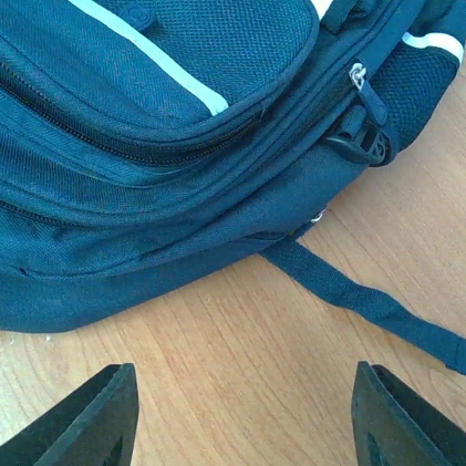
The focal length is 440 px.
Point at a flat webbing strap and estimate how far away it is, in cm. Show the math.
Location: (373, 302)
Endpoints: (363, 317), (379, 290)
Size in the image = sqrt((379 - 363)^2 + (317 - 290)^2) = 31 px
Real size ≈ 2.1 cm
Depth = focal length * real size / size in the image = 440 * 2.1 / 31 = 29.8 cm
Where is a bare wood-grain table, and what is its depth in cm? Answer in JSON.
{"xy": [251, 335], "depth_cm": 26.1}
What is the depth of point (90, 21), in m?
0.180
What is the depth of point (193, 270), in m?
0.235
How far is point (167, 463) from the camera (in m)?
0.228
